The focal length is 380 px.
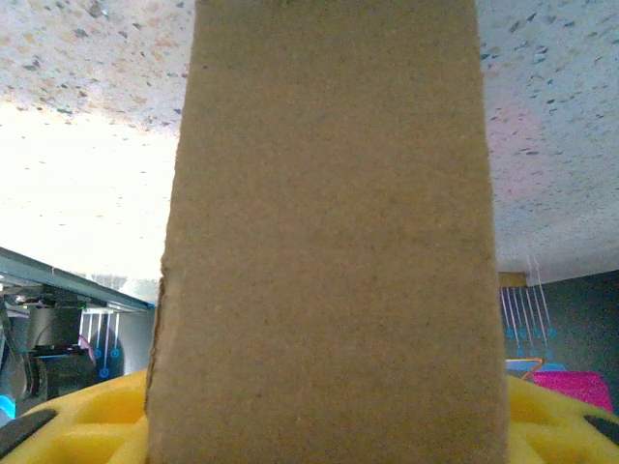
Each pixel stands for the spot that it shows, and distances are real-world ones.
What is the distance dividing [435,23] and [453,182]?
3.1 cm

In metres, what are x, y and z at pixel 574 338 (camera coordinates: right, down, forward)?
(0.438, 0.177, 0.615)

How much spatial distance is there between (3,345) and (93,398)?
54.7 centimetres

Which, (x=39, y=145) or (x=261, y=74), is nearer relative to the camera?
(x=261, y=74)

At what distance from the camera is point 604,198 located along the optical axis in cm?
22.6

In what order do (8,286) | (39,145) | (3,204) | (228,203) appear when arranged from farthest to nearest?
(8,286)
(3,204)
(39,145)
(228,203)

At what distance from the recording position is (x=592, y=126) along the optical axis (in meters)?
0.142

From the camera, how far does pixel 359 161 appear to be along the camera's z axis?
0.062 m

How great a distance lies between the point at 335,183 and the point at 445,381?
34mm

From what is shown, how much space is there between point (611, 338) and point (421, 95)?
2.215 feet

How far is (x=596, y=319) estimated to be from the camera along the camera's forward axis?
1.891 feet

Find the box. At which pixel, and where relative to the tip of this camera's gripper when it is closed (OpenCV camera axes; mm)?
(329, 241), offset (2, -33, -34)

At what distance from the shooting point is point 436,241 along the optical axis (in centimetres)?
5.9

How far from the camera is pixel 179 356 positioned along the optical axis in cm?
5.6

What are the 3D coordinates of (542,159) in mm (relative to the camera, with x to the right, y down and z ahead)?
(105, -33, 168)

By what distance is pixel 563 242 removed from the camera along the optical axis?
339 millimetres

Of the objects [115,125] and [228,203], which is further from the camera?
[115,125]

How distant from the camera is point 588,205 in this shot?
237 mm
